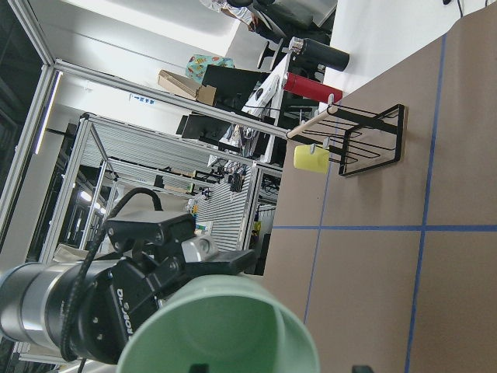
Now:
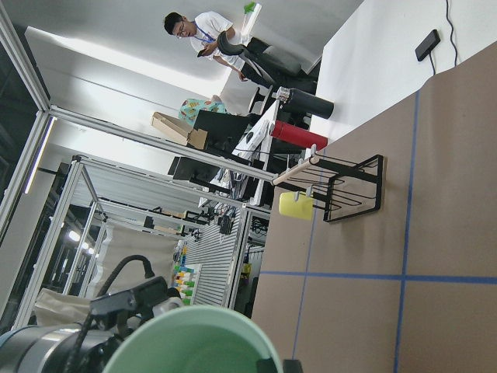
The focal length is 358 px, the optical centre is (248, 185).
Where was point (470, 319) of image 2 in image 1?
[492, 267]
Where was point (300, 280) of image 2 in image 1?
[314, 234]
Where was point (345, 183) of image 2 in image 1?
[362, 135]
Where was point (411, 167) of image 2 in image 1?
[434, 116]
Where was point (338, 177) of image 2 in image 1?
[355, 129]
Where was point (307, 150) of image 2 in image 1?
[321, 104]
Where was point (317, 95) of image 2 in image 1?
[331, 45]
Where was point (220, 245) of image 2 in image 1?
[231, 202]
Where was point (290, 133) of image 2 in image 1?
[303, 86]
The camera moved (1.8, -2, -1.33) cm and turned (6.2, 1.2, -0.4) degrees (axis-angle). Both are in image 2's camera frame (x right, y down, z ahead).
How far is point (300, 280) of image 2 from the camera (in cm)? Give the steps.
In image 1: (314, 234)
Lens distortion: small
Corrected for the turn = (314, 234) rotated by (-6.2, -1.2, 0.4) degrees = (307, 274)
Shift in x = 307 - 300 = 7 px, too small to triangulate
Depth by eye ≈ 106.0 cm
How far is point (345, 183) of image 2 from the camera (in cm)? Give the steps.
In image 1: (362, 135)
Lens distortion: small
Corrected for the turn = (362, 135) rotated by (-6.2, -1.2, 0.4) degrees = (353, 175)
Shift in x = 353 - 345 = 8 px, too small to triangulate
Depth by eye ≈ 96.5 cm
